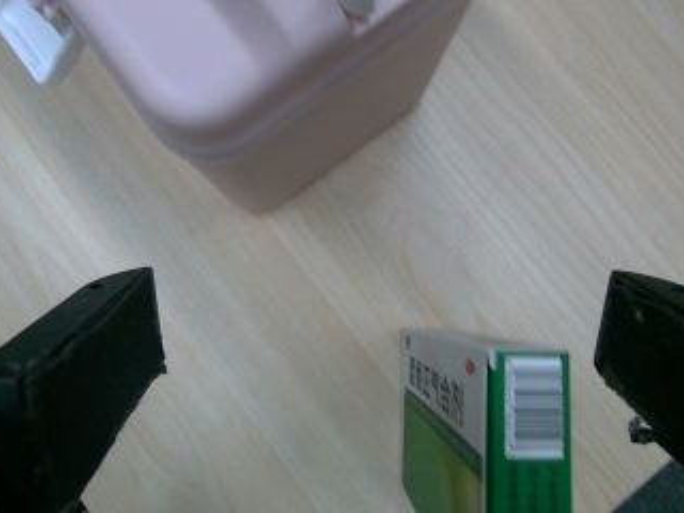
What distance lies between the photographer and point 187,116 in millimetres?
146

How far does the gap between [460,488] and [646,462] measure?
191mm

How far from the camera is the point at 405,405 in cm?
28.2

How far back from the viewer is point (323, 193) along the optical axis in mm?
297

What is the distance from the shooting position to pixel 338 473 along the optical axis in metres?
0.281

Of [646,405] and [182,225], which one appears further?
[182,225]

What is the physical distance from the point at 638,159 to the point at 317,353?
246 mm

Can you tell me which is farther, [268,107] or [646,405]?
[268,107]

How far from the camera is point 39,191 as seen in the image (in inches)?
11.47

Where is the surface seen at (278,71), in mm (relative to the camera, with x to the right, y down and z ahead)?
(-20, -59, 148)

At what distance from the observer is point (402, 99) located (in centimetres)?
26.1

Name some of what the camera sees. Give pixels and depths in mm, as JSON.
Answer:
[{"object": "carton", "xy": [490, 426], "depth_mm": 146}]

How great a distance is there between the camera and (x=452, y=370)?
0.612 ft

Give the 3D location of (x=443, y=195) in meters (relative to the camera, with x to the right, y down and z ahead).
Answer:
(0.065, -0.039, 0.300)

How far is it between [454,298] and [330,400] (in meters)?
0.100

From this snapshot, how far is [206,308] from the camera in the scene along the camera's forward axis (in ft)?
0.944

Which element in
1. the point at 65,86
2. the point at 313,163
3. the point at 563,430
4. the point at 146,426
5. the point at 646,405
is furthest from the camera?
the point at 65,86

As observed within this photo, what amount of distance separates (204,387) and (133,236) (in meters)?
0.105
